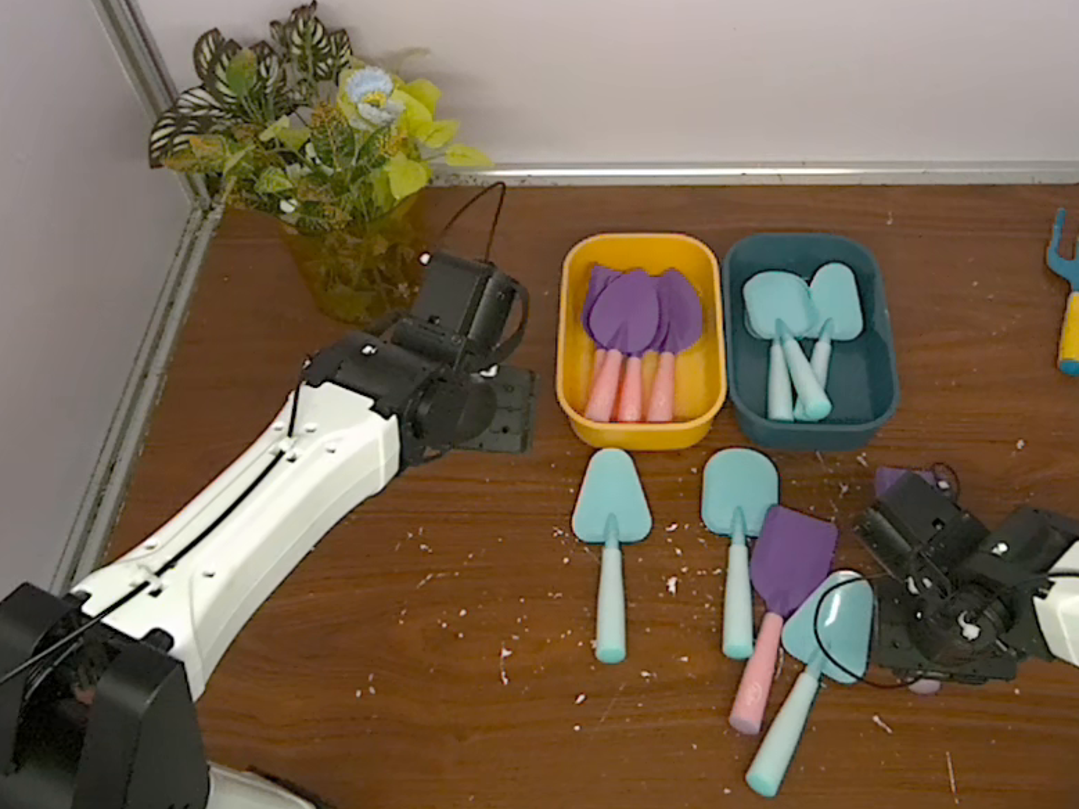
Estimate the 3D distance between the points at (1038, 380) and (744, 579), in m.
0.393
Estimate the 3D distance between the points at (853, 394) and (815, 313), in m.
0.108
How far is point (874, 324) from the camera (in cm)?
106.1
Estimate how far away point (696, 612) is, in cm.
89.1
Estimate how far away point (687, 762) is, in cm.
81.5
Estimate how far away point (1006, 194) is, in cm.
121.7
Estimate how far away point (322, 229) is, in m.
0.970
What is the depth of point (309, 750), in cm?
82.6
